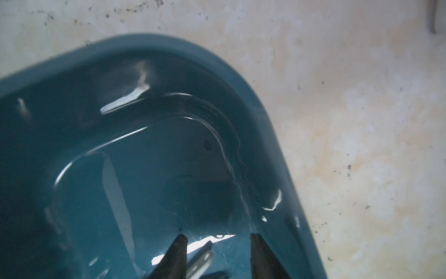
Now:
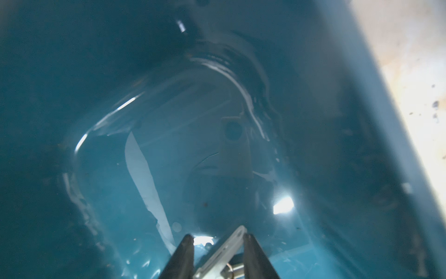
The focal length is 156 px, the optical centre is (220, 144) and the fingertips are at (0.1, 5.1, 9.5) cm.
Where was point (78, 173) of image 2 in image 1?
[58, 197]
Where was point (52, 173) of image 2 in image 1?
[32, 201]
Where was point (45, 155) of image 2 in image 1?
[30, 181]
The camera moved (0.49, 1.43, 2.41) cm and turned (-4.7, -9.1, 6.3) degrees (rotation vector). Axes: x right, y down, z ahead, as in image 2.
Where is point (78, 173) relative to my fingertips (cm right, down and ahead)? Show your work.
Same point in image 1: (58, 197)
Lens distortion: small
Without the rotation = (58, 197) rotated by (4.7, 9.1, -6.3) degrees = (110, 191)
Shift in x = 110 − 78 = 32 px
Pixels from centre = 110 − 220 = -110 px
Depth = (focal length × move right − pixels from centre × move ahead) ÷ shift = (156 × 0.49 − (-110) × 2.41) ÷ 32 = (76.44 − (-265.1)) ÷ 32 = 341.54 ÷ 32 = 10.7 cm
Right of the camera ≈ -9.7 cm
Down from the camera ≈ 1.8 cm
Offset = (right, down, depth) − fingertips = (-9.7, 1.8, 10.7) − (0.1, 5.1, 9.5) = (-9.8, -3.3, 1.2) cm
Between the fingers? no
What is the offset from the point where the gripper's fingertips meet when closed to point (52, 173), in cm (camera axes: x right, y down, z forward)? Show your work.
Same point in image 1: (32, 201)
Lens distortion: small
Without the rotation = (32, 201) rotated by (4.7, 9.1, -6.3) degrees = (92, 195)
Shift in x = 92 − 52 = 40 px
Pixels from centre = 92 − 220 = -128 px
Depth = (focal length × move right − pixels from centre × move ahead) ÷ shift = (156 × 0.49 − (-128) × 2.41) ÷ 40 = (76.44 − (-308.48)) ÷ 40 = 384.92 ÷ 40 = 9.6 cm
Right of the camera ≈ -10.4 cm
Down from the camera ≈ 1.6 cm
Offset = (right, down, depth) − fingertips = (-10.4, 1.6, 9.6) − (0.1, 5.1, 9.5) = (-10.5, -3.5, 0.1) cm
Between the fingers? no
